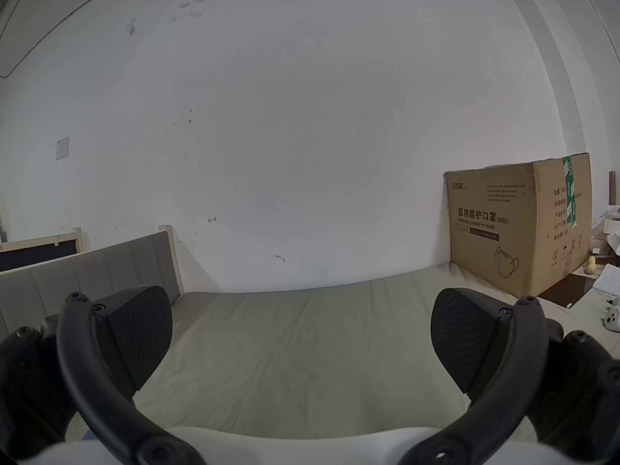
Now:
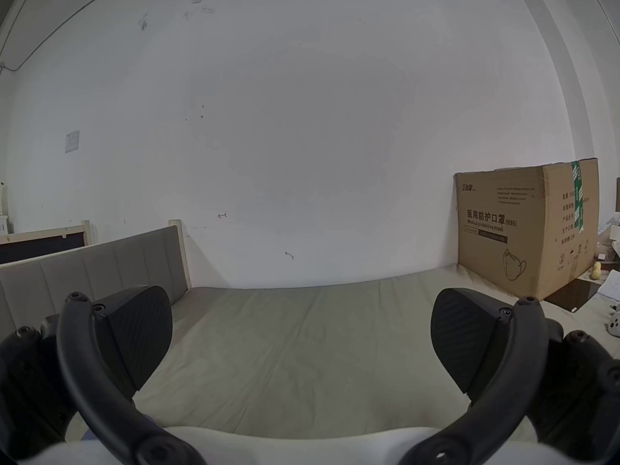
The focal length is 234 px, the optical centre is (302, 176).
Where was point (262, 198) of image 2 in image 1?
[251, 202]
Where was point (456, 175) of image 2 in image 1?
[446, 174]
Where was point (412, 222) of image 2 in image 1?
[402, 221]
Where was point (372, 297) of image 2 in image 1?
[364, 298]
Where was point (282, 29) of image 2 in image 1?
[269, 32]
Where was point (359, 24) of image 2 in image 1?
[346, 25]
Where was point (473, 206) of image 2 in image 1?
[464, 205]
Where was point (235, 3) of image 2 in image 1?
[222, 7]
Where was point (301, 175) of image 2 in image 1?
[290, 177]
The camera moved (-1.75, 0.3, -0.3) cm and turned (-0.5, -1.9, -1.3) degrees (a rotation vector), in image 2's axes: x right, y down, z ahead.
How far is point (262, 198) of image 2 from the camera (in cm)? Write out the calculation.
In image 1: (251, 202)
Lens distortion: small
With the camera's turn undone = (251, 202) rotated by (0.5, 1.9, 1.3) degrees = (259, 199)
Parallax in x = 259 - 262 = -3 px, too small to triangulate
Depth: about 115.4 cm
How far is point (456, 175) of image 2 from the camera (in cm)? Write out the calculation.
In image 1: (446, 174)
Lens distortion: too large to triangulate
Depth: about 109.3 cm
